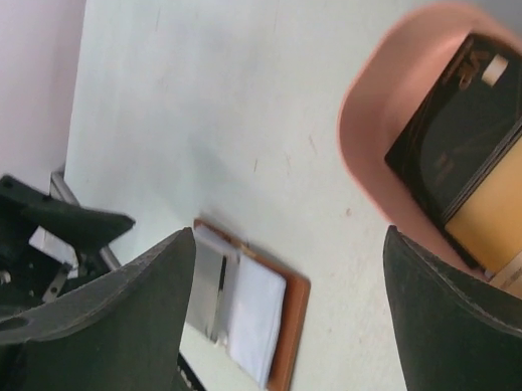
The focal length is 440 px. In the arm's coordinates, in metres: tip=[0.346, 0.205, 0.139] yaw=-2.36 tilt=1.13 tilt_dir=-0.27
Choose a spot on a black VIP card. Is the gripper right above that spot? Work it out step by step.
Black VIP card: pixel (491, 93)
Going straight down, the gripper lands at: (447, 223)
Gap right in the picture ~ 0.023 m
Gap up in the picture ~ 0.064 m
Picture right, in the arm's axes = (cos(yaw), sin(yaw)) = (cos(-2.36), sin(-2.36)) = (-0.710, -0.704)
Picture up, in the arm's axes = (-sin(yaw), cos(yaw)) = (0.704, -0.710)
Move = gap right * picture right + gap up * picture up = 0.023 * (-0.710, -0.704) + 0.064 * (0.704, -0.710) = (0.029, -0.062) m
Target = tip + move = (0.346, 0.205) + (0.029, -0.062) = (0.375, 0.143) m
Length of the move = sqrt(0.029**2 + (-0.062)**2) = 0.068 m
Lined up (within 0.02 m)? 0.068 >= 0.02, so no
